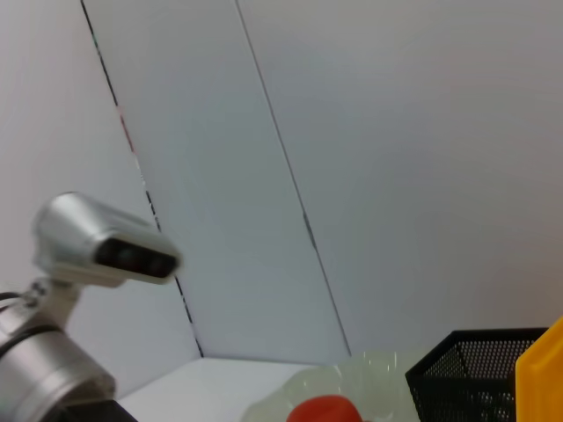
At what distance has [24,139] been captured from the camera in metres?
0.843

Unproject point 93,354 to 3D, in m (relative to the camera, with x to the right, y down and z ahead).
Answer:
(-0.316, 0.233, 0.875)

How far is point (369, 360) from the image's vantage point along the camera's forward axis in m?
0.553

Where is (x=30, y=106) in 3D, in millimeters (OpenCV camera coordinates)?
(-408, -167, 854)

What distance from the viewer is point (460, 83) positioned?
0.486 metres

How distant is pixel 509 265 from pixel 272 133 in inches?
12.85

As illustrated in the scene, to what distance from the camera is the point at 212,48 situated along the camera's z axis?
719 millimetres

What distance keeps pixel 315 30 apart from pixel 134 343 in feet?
2.012

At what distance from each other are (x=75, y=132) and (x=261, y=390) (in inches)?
20.50

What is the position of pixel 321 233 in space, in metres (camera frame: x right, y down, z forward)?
(0.043, 0.027, 0.668)

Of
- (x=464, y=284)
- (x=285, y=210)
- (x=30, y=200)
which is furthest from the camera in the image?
(x=30, y=200)

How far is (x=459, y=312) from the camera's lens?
55.5cm

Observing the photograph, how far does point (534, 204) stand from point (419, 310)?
0.595 feet

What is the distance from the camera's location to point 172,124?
2.749 ft

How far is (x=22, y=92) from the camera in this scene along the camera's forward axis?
0.849 meters

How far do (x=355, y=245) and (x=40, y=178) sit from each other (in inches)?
20.87

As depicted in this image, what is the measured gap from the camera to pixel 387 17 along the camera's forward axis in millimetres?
520

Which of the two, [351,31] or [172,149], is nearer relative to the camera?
[351,31]

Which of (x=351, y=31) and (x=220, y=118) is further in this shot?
(x=220, y=118)

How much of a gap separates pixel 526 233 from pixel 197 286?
586mm

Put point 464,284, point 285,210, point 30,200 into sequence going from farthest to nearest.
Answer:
point 30,200
point 285,210
point 464,284

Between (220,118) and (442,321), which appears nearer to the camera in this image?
(442,321)

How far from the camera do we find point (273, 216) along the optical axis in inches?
28.59
